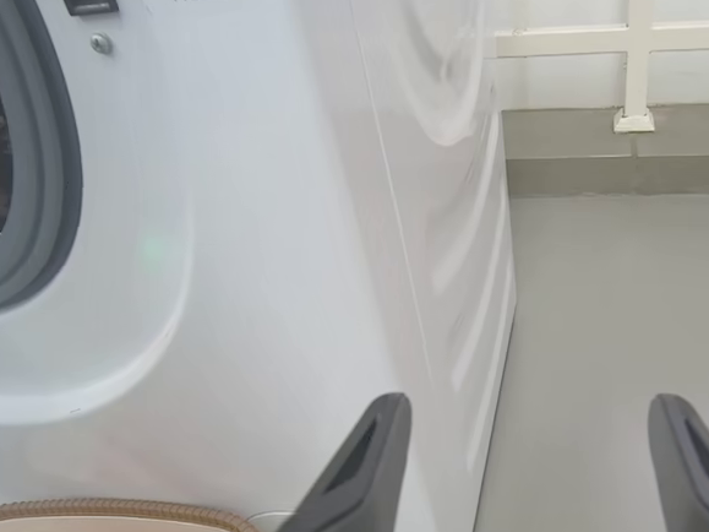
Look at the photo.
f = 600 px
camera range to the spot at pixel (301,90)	9.3 inches.
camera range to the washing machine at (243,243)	11.3 inches.
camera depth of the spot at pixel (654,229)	31.6 inches.
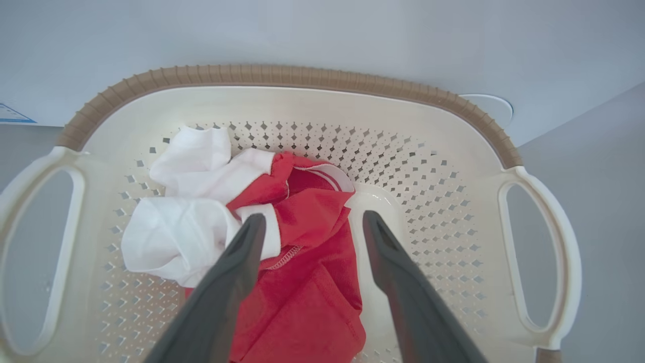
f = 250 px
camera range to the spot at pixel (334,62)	6.0 inches.
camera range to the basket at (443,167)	6.8 inches.
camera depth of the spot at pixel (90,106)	5.6 inches.
